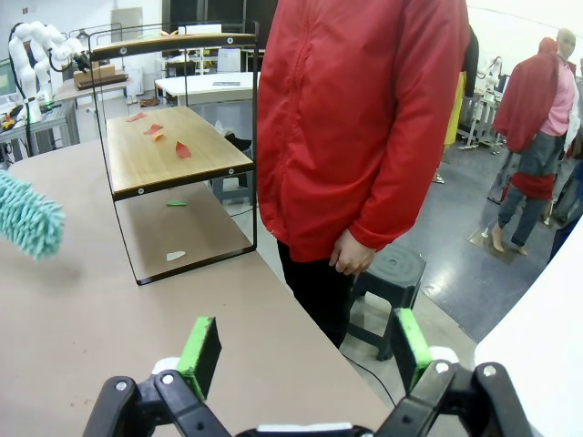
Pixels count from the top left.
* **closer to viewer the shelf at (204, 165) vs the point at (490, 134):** shelf at (204, 165)
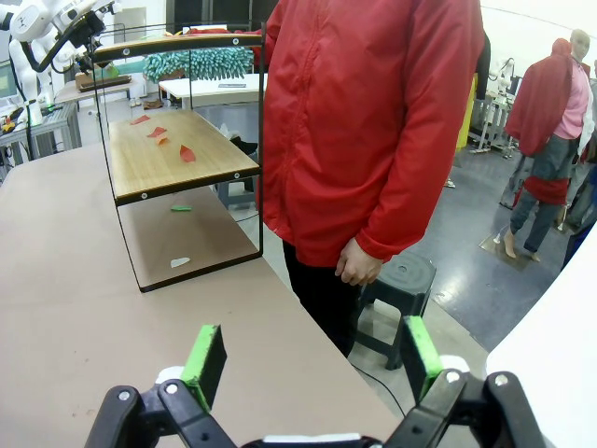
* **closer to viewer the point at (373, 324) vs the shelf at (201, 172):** shelf at (201, 172)
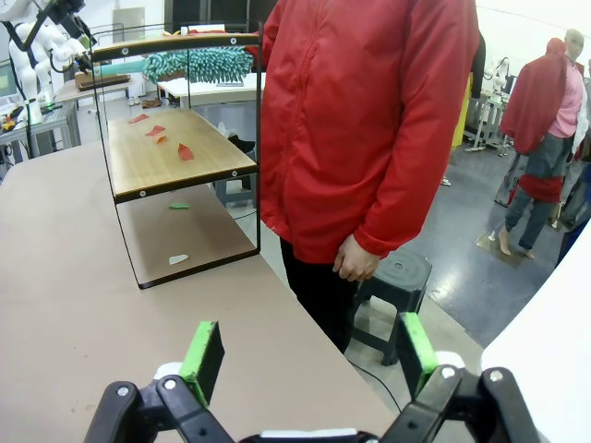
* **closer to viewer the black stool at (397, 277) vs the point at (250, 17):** black stool at (397, 277)
